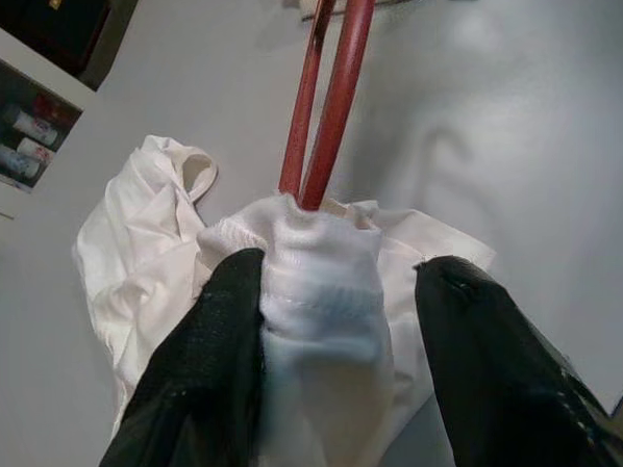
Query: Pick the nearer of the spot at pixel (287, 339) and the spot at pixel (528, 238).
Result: the spot at pixel (287, 339)
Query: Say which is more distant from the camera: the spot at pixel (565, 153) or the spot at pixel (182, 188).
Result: the spot at pixel (182, 188)
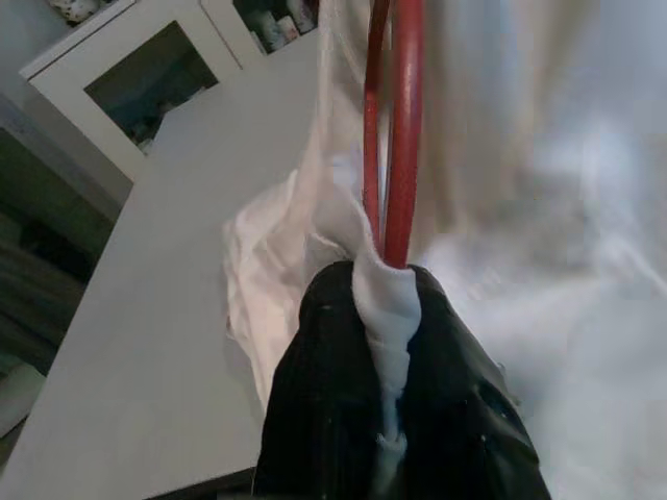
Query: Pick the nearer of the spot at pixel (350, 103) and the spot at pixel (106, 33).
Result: the spot at pixel (350, 103)
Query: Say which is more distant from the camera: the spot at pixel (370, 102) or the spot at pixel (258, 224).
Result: the spot at pixel (258, 224)
